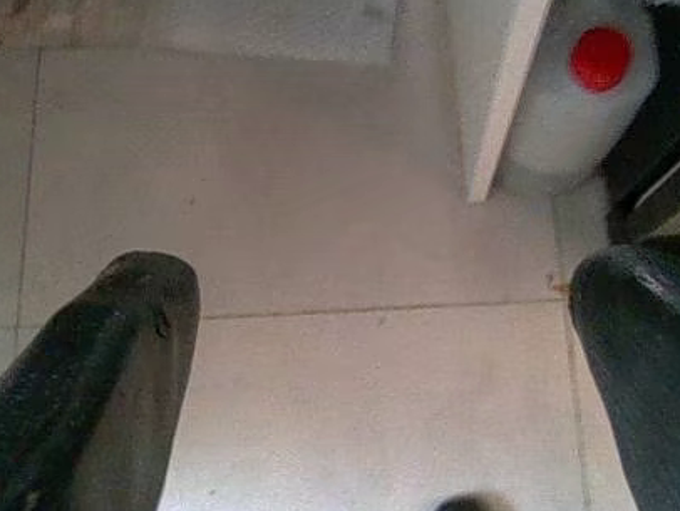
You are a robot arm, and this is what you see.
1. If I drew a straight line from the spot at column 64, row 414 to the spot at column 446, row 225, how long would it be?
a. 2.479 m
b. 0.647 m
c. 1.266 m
b
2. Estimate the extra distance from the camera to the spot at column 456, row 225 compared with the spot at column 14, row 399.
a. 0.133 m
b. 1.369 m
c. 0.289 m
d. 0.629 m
d
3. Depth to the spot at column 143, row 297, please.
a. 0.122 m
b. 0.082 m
b
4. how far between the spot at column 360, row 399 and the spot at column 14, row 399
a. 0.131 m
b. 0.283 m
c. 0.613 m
c
